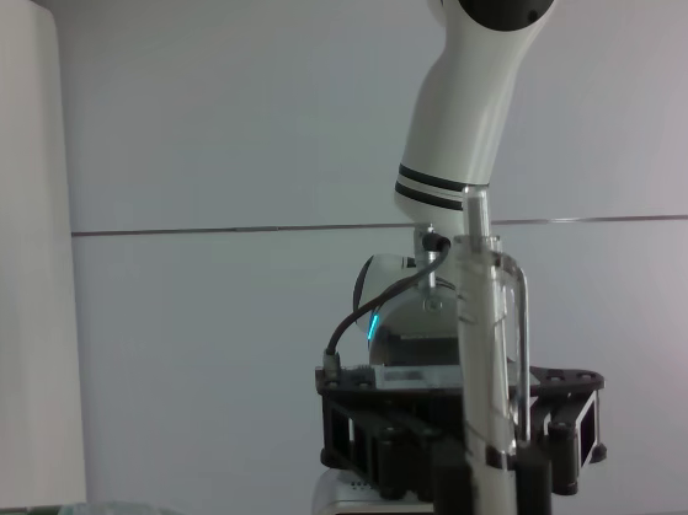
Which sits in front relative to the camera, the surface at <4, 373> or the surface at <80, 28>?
the surface at <4, 373>
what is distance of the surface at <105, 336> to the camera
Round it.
81 cm
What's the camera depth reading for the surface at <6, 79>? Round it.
56 cm
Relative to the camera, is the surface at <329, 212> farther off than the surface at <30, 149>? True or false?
true
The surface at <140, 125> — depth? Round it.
77 cm
